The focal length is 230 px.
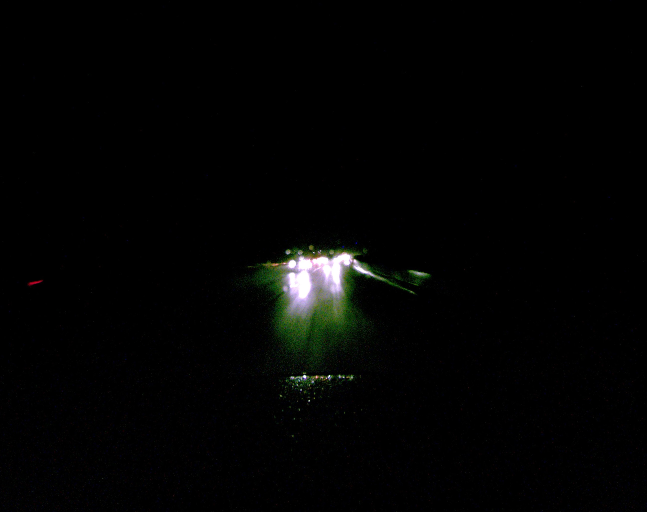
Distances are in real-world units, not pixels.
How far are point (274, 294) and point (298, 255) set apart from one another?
18.0ft

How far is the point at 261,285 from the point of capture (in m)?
14.3

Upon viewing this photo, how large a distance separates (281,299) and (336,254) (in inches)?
1470

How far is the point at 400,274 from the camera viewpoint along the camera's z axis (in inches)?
422

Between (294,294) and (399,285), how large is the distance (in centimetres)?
481

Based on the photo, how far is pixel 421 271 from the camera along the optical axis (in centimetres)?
950

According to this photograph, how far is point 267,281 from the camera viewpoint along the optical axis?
16.2 metres

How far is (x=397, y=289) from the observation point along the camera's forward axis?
10.5 metres

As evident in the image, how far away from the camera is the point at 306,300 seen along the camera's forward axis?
8.69m

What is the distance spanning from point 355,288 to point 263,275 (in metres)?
13.7

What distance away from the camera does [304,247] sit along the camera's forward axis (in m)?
5.54

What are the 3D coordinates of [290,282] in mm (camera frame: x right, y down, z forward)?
(-2301, 1622, 15373)

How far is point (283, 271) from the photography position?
2710 cm

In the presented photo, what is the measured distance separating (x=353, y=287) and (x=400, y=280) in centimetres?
232

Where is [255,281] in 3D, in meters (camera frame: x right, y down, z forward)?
(-5.16, 1.68, 16.84)

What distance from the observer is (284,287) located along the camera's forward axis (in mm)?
12851

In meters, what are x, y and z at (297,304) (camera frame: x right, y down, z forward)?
(-0.95, 1.60, 7.93)
